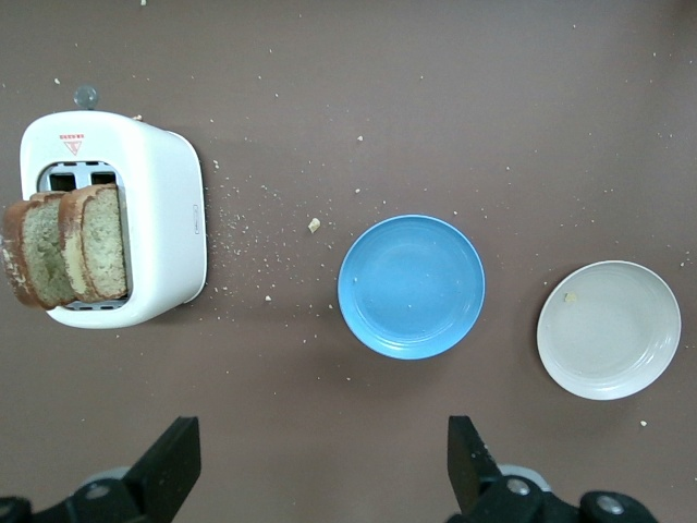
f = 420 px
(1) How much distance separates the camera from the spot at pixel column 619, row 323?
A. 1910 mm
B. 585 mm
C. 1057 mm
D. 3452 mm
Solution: B
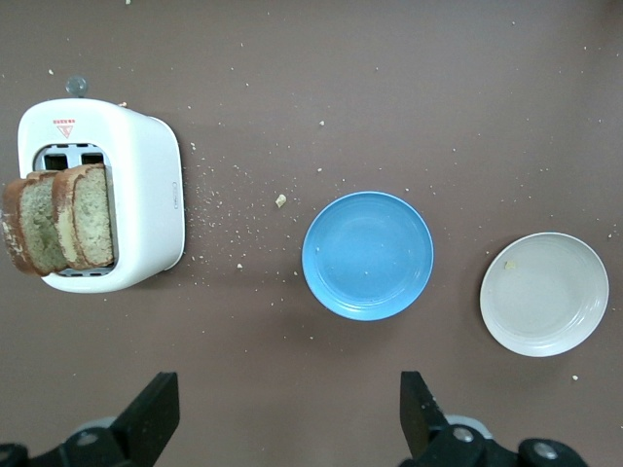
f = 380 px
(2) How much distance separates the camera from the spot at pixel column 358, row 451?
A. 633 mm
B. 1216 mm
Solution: A
